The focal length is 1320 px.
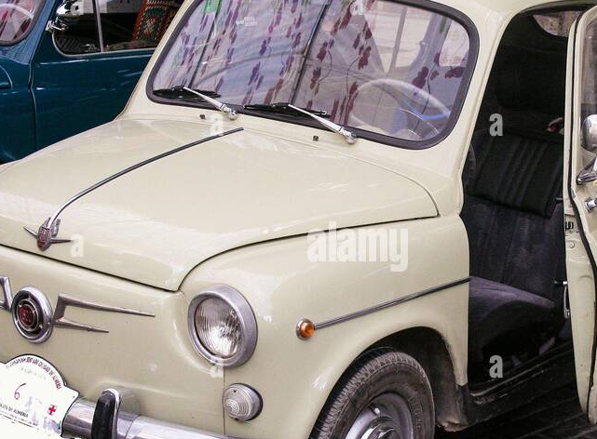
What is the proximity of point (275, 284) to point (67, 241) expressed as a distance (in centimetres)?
76

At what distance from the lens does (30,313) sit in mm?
4251

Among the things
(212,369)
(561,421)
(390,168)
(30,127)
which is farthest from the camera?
(30,127)

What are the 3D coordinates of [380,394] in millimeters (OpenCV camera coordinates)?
(266, 570, 4257)

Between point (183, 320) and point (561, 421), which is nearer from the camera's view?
point (183, 320)

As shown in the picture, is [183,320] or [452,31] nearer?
[183,320]

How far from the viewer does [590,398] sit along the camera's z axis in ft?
16.0

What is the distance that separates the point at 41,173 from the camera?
468cm

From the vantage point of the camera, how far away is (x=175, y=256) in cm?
399

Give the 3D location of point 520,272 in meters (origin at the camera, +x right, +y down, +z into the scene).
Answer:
(0.94, 0.23, 5.58)

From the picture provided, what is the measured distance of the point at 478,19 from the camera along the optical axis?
15.9 feet

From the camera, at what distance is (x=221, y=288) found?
3.84 m

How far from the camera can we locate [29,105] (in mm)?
7050

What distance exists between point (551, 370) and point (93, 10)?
3.59 meters

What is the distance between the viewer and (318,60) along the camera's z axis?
5.04 meters

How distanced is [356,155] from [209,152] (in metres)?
0.53

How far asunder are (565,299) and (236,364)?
2.03m

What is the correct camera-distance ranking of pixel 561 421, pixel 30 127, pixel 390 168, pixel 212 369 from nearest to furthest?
pixel 212 369, pixel 390 168, pixel 561 421, pixel 30 127

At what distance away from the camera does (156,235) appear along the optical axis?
161 inches

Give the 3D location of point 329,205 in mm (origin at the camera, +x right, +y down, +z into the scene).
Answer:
(100, -47, 4305)

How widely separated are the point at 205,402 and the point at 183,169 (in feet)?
3.22

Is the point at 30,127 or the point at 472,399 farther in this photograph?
the point at 30,127

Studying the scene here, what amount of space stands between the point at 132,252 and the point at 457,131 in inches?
51.8
